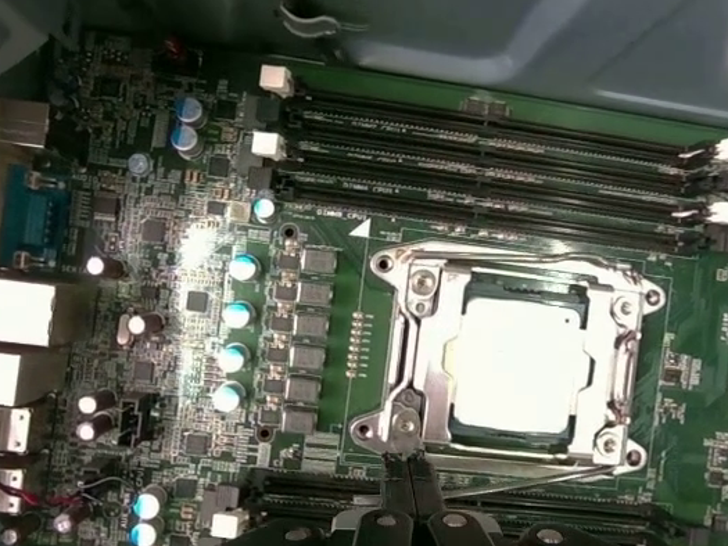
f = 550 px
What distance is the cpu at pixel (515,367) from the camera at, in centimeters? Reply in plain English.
The camera sees the cpu at pixel (515,367) at a depth of 17.9 cm.
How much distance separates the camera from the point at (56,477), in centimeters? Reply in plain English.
The z-distance from the camera to the point at (56,477) is 17.7 cm.
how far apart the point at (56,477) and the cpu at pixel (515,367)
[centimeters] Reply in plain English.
A straight line from the point at (56,477) to the cpu at pixel (515,367) would be 15.4 cm long.
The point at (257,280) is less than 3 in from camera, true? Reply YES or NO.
NO
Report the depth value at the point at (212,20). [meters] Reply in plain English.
The distance from the camera to the point at (212,20) is 0.167 m.
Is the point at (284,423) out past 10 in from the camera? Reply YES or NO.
NO
